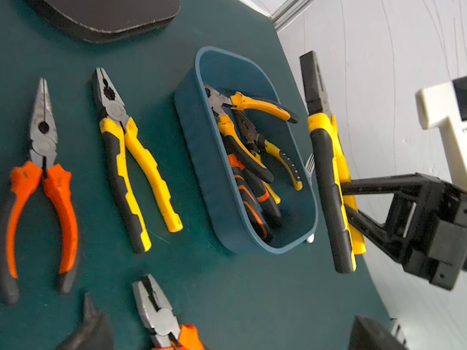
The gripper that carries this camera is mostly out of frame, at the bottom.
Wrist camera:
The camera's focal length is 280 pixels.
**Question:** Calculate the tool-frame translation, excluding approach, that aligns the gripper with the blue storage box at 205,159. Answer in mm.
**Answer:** Left by 30 mm, then down by 41 mm.

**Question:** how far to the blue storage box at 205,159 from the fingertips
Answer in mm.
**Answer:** 236 mm.

